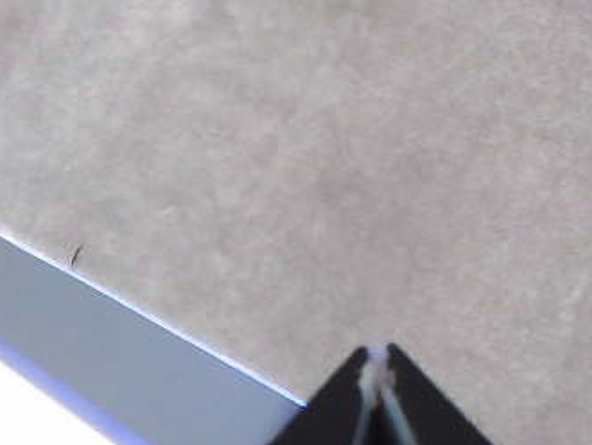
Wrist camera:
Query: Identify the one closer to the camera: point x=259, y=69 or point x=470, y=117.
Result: Point x=470, y=117.
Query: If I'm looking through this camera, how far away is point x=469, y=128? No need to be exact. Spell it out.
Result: Three hundred one millimetres.
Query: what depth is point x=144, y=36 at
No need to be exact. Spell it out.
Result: Three hundred ninety-six millimetres.
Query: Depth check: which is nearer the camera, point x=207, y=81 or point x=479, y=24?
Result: Point x=479, y=24.
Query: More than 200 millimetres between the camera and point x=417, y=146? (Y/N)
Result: Y.
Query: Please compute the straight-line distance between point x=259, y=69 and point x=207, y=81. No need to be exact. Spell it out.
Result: Twenty-seven millimetres.
